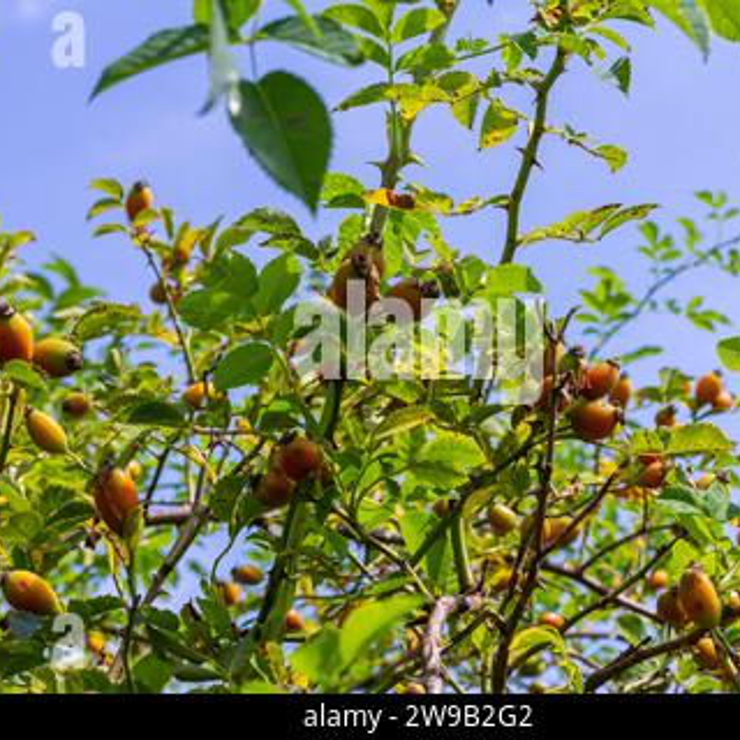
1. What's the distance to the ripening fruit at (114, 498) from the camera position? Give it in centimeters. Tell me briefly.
Looking through the camera, the ripening fruit at (114, 498) is about 57.3cm away.
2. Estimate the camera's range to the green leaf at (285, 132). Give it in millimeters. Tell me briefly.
In this image, the depth of the green leaf at (285, 132) is roughly 406mm.
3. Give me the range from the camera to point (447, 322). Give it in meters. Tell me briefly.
The distance between the lens and point (447, 322) is 0.590m.
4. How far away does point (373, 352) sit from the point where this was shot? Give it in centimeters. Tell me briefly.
Along the camera's viewing axis, point (373, 352) is 58.2cm out.
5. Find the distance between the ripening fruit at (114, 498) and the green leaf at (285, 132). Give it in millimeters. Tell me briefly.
The distance of the ripening fruit at (114, 498) from the green leaf at (285, 132) is about 202mm.
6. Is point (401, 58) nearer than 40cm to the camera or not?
No
